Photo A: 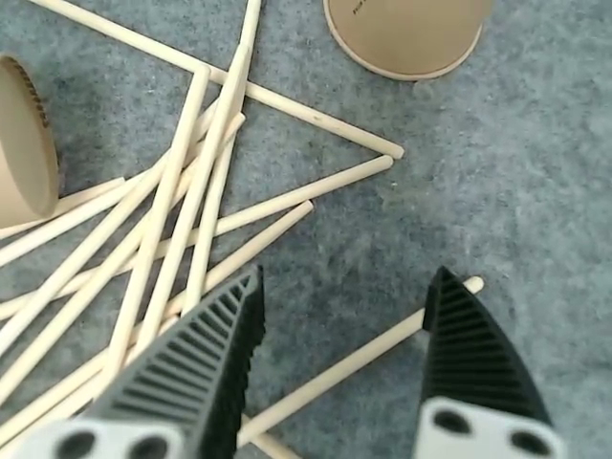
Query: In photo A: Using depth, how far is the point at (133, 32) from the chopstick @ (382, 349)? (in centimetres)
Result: The distance is about 13.4 centimeters.
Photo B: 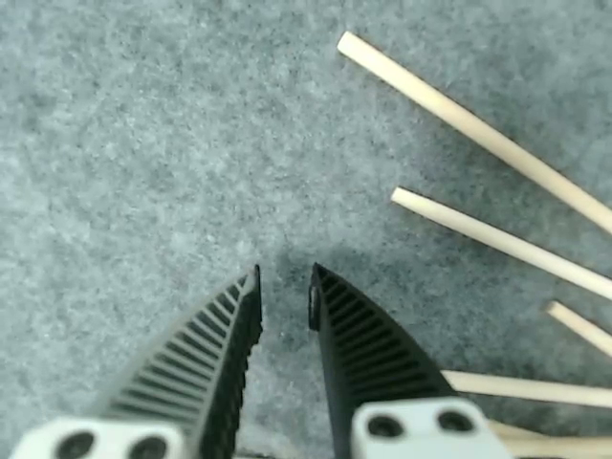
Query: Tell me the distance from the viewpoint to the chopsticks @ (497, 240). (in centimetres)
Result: It's roughly 12.3 centimeters from the lens.
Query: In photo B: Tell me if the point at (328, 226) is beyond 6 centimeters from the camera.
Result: Yes
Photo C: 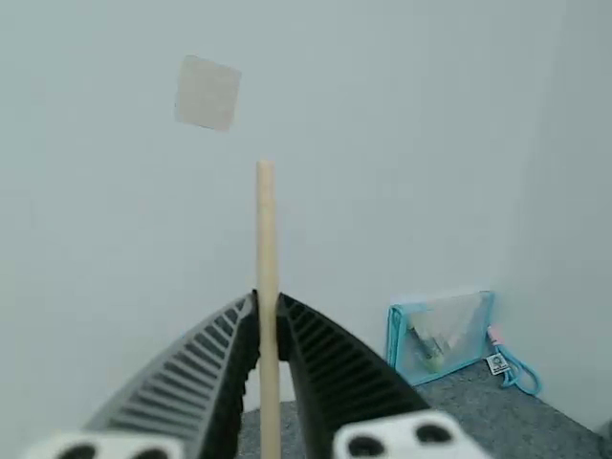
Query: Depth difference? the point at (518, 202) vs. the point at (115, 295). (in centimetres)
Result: Looks like 23.9 centimeters.
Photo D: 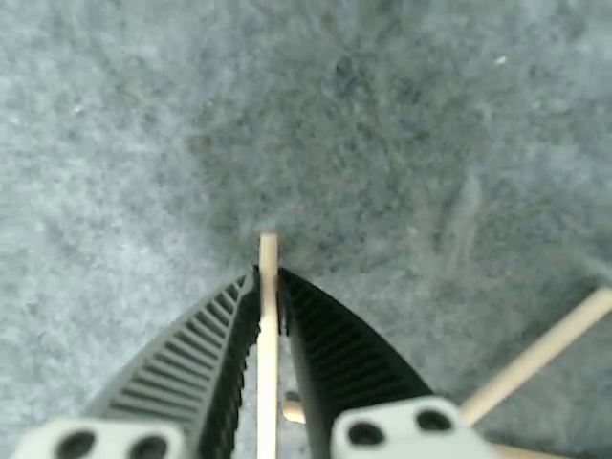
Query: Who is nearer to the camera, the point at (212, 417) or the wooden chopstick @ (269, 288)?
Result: The point at (212, 417), I think.
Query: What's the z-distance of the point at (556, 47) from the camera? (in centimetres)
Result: Around 10.4 centimeters.
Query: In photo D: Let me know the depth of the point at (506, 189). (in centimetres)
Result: Depth: 11.5 centimeters.
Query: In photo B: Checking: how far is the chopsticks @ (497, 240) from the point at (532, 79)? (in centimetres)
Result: Estimated: 4.4 centimeters.
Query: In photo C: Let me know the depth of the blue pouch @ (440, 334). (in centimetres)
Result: It's 62.6 centimeters away.
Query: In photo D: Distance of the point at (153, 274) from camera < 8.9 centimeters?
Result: No
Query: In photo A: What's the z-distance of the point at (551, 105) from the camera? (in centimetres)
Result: Roughly 15.9 centimeters from the viewpoint.
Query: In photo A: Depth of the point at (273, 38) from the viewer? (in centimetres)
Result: Estimated at 15.2 centimeters.
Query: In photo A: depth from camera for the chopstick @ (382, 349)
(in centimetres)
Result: 14.0 centimeters.
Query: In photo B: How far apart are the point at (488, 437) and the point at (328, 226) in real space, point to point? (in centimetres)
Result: ~6.6 centimeters
